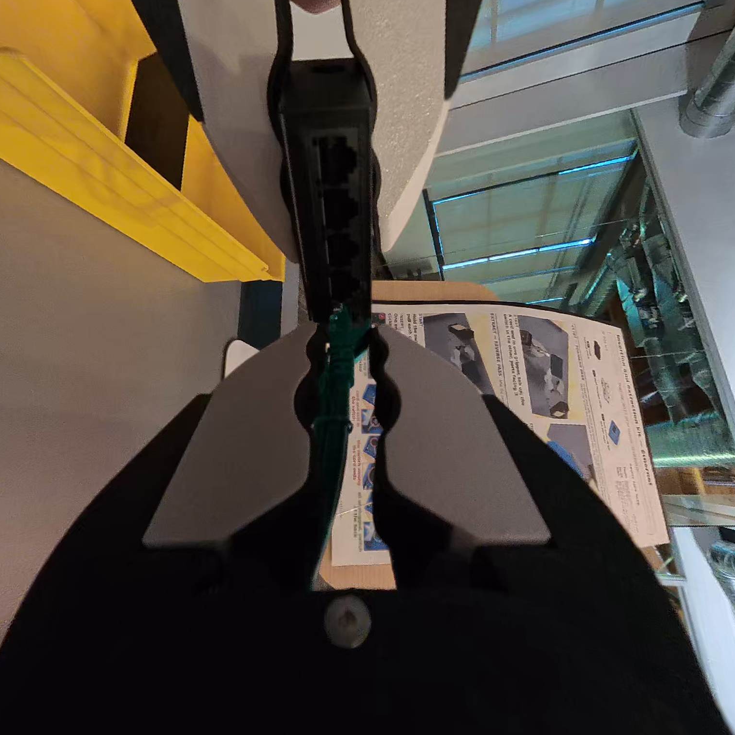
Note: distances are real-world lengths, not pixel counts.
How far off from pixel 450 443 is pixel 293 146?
0.09 m

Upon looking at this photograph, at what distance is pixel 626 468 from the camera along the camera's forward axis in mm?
502

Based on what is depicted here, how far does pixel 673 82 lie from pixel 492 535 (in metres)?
3.95

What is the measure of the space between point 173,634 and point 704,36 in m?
4.28

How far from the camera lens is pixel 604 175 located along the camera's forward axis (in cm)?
410.2

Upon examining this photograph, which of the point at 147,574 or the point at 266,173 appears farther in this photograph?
the point at 266,173

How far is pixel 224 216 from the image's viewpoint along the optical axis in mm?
452

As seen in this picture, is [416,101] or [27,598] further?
[416,101]

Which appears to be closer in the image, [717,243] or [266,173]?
[266,173]

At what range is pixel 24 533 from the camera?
0.26 m

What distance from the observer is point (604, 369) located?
0.53 m

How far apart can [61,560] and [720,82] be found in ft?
11.98

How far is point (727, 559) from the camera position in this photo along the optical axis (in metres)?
2.67

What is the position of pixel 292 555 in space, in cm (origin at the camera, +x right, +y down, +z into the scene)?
(-1.5, 3.6, 7.7)

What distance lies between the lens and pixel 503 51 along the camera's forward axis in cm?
281.9

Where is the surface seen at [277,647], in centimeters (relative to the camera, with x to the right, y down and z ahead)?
(-1.1, 3.4, 4.9)

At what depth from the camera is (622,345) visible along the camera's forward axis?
0.57 m

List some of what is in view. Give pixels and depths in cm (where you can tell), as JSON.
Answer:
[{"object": "green cord", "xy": [338, 367]}, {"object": "switch", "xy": [336, 187], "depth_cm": 10.7}]
